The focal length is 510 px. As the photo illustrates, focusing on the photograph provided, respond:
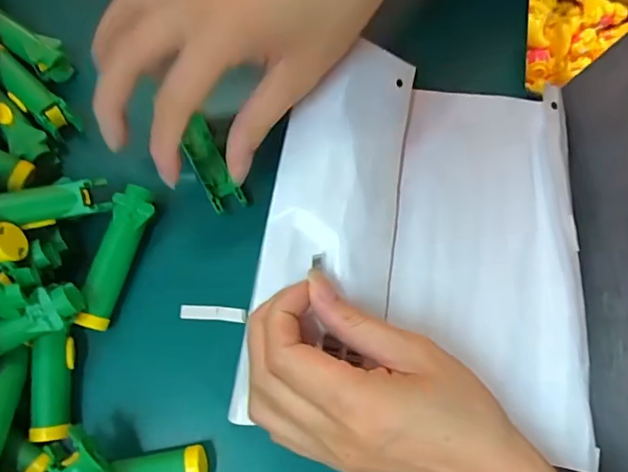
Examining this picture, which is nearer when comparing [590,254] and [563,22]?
[590,254]

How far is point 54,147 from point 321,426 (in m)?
0.229

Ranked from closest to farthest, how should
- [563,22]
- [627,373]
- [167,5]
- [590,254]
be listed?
[167,5] → [627,373] → [590,254] → [563,22]

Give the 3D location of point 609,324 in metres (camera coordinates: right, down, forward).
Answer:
(0.165, 0.049, 0.286)

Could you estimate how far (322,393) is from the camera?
0.213 meters

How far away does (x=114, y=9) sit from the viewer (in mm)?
242

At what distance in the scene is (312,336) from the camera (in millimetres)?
269

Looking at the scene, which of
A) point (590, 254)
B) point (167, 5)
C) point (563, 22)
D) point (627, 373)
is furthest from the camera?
point (563, 22)

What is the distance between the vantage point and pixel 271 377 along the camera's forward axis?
22.7 centimetres

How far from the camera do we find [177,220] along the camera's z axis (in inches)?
11.79

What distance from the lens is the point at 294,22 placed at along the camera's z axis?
0.231m

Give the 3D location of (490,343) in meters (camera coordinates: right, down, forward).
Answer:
(0.097, 0.059, 0.282)

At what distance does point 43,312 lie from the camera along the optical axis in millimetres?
249

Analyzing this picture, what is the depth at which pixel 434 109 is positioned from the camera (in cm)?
32.9

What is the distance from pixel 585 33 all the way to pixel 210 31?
816 millimetres

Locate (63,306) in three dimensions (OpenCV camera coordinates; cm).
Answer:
(-12.3, 3.5, 24.9)

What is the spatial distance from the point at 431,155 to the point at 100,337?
0.226 m

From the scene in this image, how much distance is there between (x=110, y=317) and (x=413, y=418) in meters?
0.171

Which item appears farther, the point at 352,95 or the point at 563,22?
the point at 563,22

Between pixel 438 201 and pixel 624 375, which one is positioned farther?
pixel 438 201

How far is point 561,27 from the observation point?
843 mm

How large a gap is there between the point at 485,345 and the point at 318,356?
0.365 feet

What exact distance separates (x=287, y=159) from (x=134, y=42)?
9.1 cm
